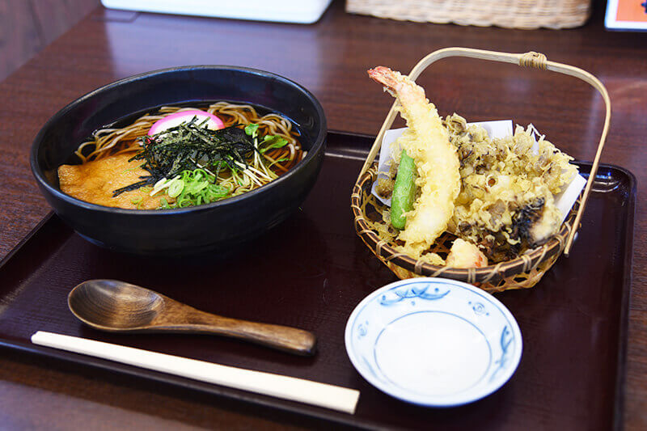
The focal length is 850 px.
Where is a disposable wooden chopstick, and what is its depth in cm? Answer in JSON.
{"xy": [209, 372], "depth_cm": 50.3}
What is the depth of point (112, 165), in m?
0.643
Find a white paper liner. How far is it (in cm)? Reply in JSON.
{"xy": [492, 133], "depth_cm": 64.9}
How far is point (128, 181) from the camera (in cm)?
62.5
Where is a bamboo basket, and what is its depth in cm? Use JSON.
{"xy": [489, 273], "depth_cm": 53.3}
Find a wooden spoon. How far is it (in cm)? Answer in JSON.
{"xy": [171, 316], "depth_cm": 53.9}
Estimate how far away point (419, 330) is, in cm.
52.3
